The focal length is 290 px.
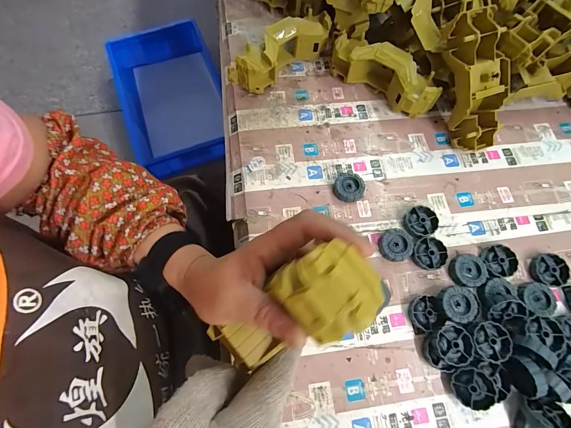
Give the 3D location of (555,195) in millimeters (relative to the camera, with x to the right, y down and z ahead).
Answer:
(356, -24, 389)

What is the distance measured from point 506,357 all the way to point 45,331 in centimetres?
41.4

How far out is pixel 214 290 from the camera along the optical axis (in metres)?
0.226

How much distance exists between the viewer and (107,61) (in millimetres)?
1410

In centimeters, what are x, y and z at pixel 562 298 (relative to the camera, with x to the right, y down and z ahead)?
(32.7, 9.9, 34.7)

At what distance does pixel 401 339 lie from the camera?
0.330 meters

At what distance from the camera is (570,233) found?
0.373 m

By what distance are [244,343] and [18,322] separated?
15.0 centimetres

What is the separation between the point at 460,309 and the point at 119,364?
0.344 metres

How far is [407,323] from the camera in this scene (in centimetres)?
33.6

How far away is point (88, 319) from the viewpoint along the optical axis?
233mm

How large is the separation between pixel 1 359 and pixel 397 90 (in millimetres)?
478

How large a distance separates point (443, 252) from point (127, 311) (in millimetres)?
351

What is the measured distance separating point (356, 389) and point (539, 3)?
52.2cm

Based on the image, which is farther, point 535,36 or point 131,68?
point 131,68

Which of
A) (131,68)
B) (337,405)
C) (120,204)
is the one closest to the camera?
(120,204)

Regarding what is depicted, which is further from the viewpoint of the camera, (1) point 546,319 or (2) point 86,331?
(1) point 546,319

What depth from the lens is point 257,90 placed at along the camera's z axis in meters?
0.440

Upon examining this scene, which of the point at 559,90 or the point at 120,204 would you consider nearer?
the point at 120,204

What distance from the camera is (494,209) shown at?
38.1cm

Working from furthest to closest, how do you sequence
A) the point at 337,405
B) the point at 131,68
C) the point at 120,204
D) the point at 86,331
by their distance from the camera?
the point at 131,68 → the point at 337,405 → the point at 120,204 → the point at 86,331

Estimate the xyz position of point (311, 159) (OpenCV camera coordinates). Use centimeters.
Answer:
(3.6, -7.5, 40.6)

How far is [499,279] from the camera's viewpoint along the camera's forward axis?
0.342 metres
